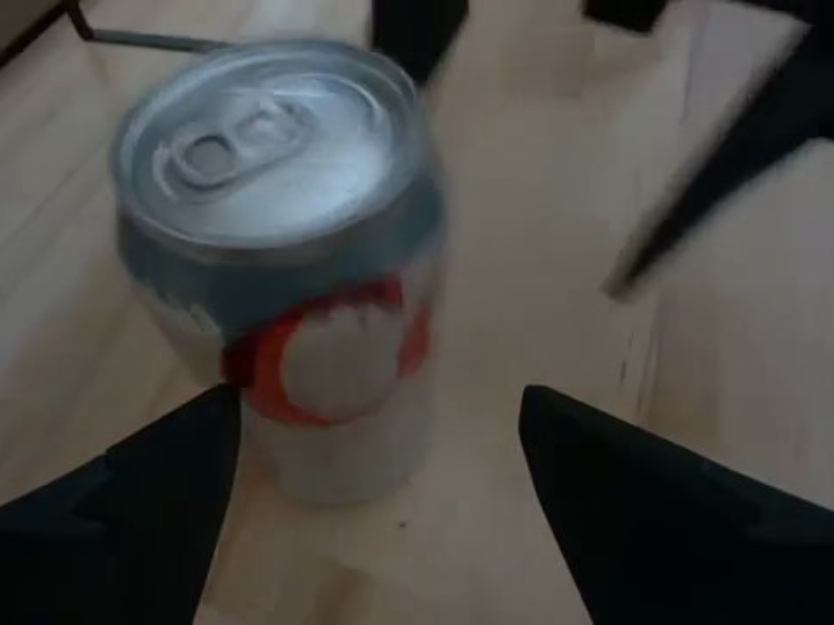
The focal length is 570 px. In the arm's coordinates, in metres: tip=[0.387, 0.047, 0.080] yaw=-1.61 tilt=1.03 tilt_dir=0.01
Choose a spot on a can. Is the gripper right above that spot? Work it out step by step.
Can: at (287, 259)
Spot straight below the gripper: (389, 543)
Error right in the image ≈ -0.014 m
Error up in the image ≈ 0.009 m
Image right, in the arm's axes = (cos(yaw), sin(yaw)) = (cos(-1.61), sin(-1.61)) = (-0.039, -0.999)
Image up, in the arm's axes = (-sin(yaw), cos(yaw)) = (0.999, -0.039)
Move = error right × image right + error up × image up = -0.014 × (-0.039, -0.999) + 0.009 × (0.999, -0.039) = (0.010, 0.014) m
New position = tip + move = (0.387, 0.047) + (0.010, 0.014) = (0.397, 0.061) m
Length of the move = √(0.010² + 0.014²) = 0.017 m
Lined up (within 0.02 m)? 0.017 < 0.02, so yes
